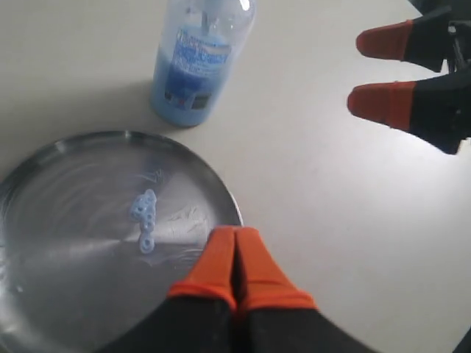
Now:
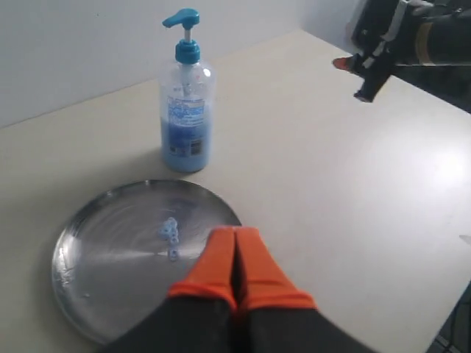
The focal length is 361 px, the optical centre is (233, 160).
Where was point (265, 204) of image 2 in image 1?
[267, 191]
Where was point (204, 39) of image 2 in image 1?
out of view
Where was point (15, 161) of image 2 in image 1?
out of view
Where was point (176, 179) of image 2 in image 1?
[164, 132]
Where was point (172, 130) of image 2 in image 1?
[174, 75]
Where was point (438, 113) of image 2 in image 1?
out of view
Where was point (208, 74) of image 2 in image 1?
[246, 8]
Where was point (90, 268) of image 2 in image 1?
[29, 249]
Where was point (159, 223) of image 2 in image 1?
[132, 195]
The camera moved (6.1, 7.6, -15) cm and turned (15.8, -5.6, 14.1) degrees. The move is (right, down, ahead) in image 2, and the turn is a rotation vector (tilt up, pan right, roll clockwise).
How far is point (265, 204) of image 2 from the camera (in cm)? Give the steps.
Match in image 1: (267, 191)
Lens distortion: small
With the camera's turn undone = (267, 191) rotated by (-15.8, 5.6, -14.1) degrees = (326, 282)
Disparity in y = 282 - 204 = 78 px
Pixels from centre = 282 - 160 = 122 px
Depth = (focal length · move down - pixels from centre · move ahead) / disparity = (361 · 7.6 - 122 · (-15)) / 78 = (2743.6 - (-1830)) / 78 = 4573.6 / 78 = 58.6 cm
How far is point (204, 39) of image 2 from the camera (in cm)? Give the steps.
Match in image 1: out of view, so can't triangulate
Estimated depth ≈ 86.9 cm
